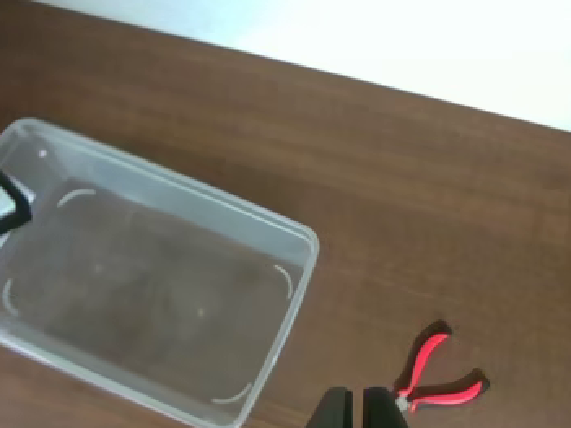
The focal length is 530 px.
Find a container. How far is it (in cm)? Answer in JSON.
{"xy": [145, 283], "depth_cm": 54.4}
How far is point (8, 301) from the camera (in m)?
0.530
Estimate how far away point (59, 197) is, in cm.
57.4
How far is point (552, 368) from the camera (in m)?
0.534
